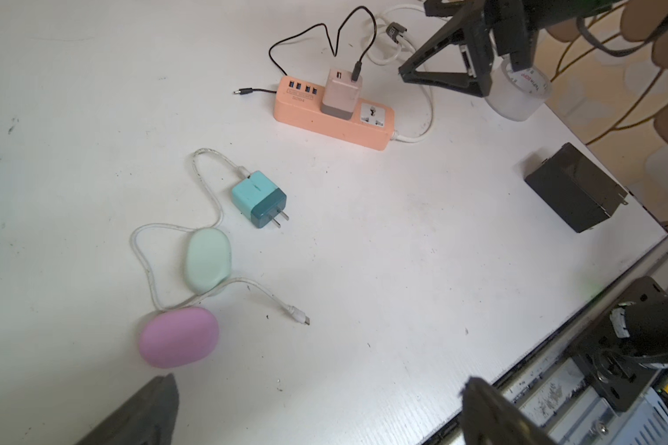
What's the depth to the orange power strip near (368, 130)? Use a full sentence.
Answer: From where the picture was taken, the orange power strip near (368, 130) is about 37.9cm away.
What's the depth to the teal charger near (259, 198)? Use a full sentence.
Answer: From where the picture was taken, the teal charger near (259, 198) is about 30.1cm away.
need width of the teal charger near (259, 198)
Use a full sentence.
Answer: A gripper closing on the teal charger near (259, 198) needs an opening of about 4.9cm.
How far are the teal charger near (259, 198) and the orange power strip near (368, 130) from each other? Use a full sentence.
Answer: The distance separating the teal charger near (259, 198) and the orange power strip near (368, 130) is roughly 17.1cm.
